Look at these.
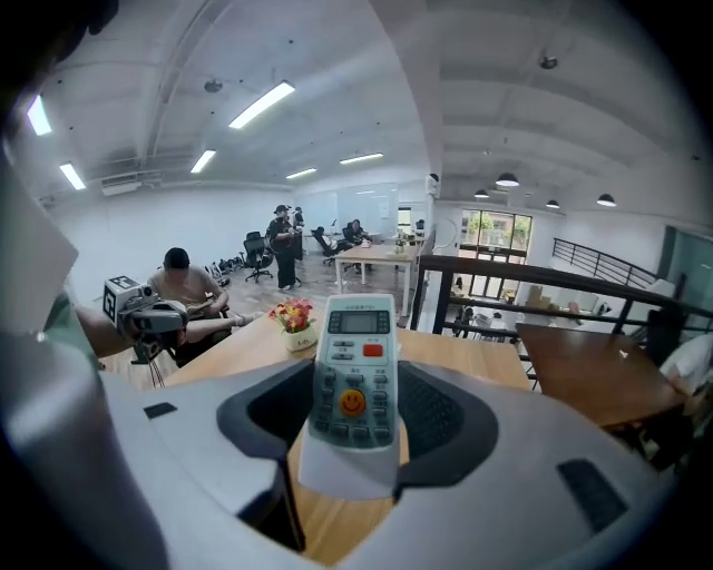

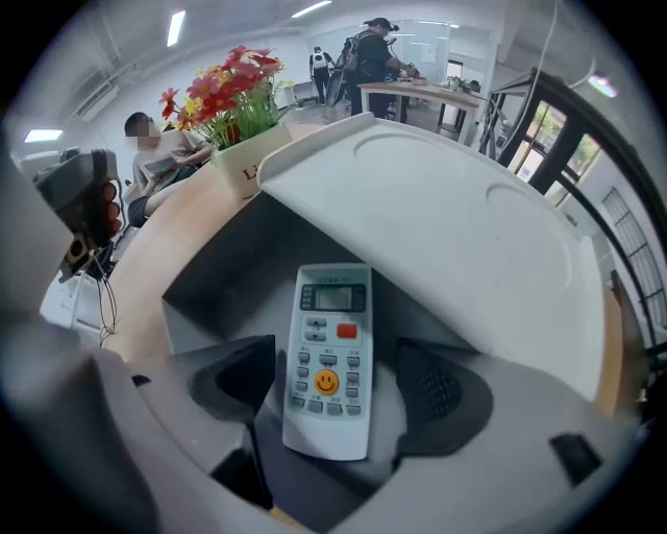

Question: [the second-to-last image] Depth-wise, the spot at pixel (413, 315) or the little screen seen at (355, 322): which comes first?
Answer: little screen seen at (355, 322)

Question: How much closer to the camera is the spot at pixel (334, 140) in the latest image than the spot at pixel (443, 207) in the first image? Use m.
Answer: 5.85

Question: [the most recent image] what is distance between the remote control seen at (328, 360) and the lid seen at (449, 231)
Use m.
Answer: 0.09

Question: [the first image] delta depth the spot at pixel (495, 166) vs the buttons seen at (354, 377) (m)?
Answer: 3.82

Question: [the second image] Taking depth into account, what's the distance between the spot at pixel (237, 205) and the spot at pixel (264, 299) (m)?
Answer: 0.16

